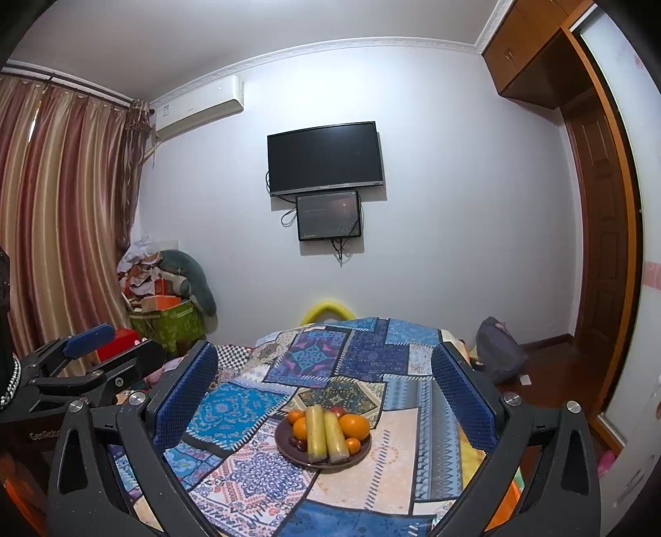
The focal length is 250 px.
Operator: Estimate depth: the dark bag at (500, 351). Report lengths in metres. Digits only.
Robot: 1.30
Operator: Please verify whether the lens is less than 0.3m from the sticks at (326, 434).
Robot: nope
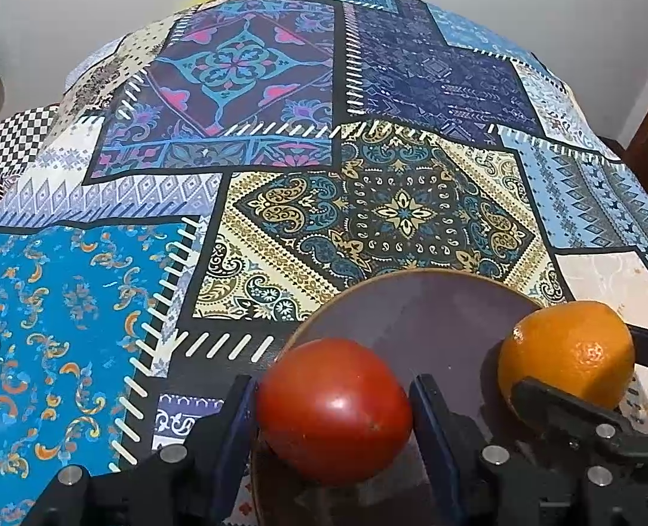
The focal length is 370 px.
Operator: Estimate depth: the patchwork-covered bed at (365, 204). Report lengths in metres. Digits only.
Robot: 0.23
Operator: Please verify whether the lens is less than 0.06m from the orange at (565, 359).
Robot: nope
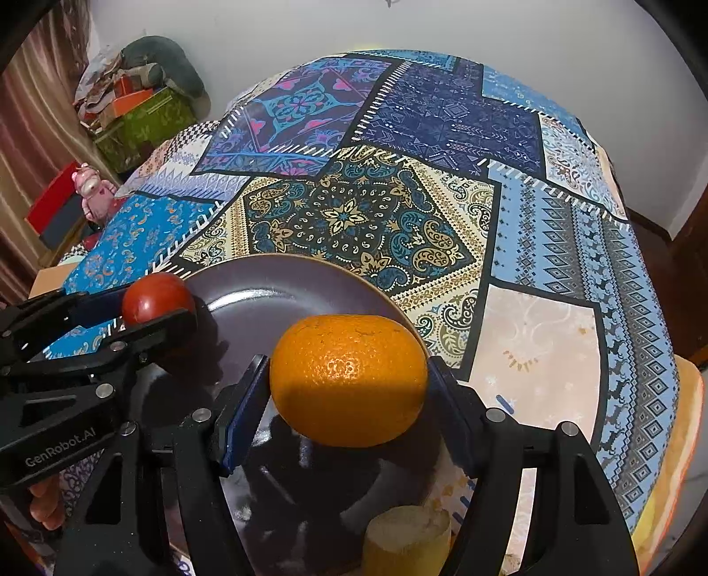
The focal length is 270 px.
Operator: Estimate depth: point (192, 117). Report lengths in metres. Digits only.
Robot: 1.12
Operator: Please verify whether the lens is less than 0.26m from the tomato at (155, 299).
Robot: yep
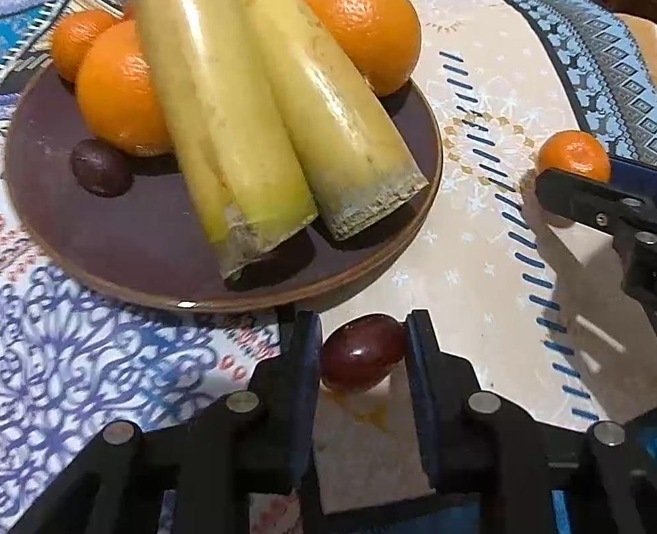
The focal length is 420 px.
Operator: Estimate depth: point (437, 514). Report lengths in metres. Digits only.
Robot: 0.11
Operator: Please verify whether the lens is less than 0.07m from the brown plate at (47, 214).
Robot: nope
